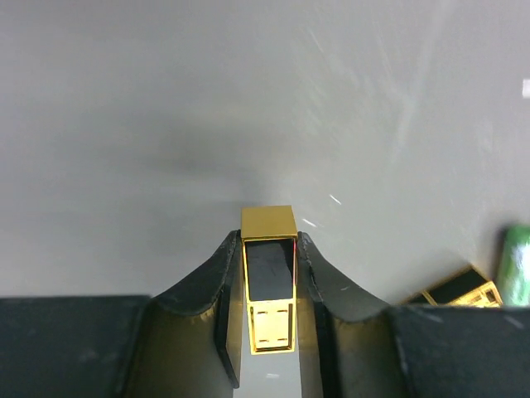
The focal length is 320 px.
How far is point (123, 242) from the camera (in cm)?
20.0
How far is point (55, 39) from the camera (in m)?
0.157
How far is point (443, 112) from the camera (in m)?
0.183
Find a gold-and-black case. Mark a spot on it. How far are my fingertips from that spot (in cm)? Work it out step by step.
Where the fingertips would meet: pixel (271, 241), depth ≈ 14.9 cm
Gold-and-black case: pixel (269, 222), depth ≈ 13.6 cm
Ahead = object depth − fingertip depth = 13.6 − 14.9 = -1.3 cm
Right of the fingertips ≈ -0.1 cm
Down from the fingertips ≈ -0.9 cm
Total distance = √(ahead² + right² + down²) = √((-1.3)² + (-0.1)² + (-0.9)²) = 1.6 cm
